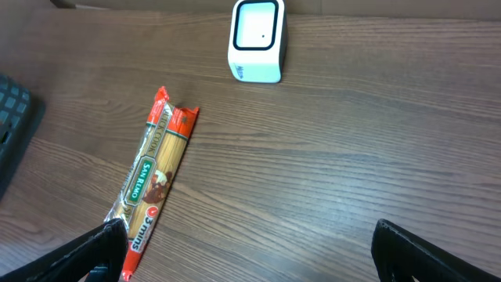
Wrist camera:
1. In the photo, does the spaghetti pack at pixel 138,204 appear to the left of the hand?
yes
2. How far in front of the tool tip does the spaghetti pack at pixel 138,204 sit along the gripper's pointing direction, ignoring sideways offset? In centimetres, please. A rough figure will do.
25 cm
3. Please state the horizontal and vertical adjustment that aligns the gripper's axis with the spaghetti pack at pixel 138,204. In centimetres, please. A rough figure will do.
18 cm left, 19 cm down
